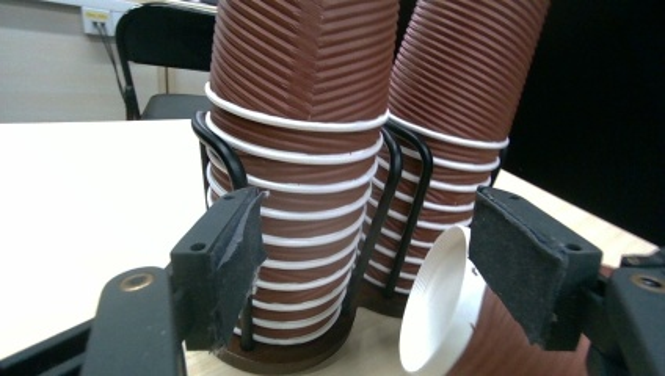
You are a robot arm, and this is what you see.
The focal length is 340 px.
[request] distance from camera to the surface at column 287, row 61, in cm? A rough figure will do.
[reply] 12
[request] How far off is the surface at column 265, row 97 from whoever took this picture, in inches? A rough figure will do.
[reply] 5
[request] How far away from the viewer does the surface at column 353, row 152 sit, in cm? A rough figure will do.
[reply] 15
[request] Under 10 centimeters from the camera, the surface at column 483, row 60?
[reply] no
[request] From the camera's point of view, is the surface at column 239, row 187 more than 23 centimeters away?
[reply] no
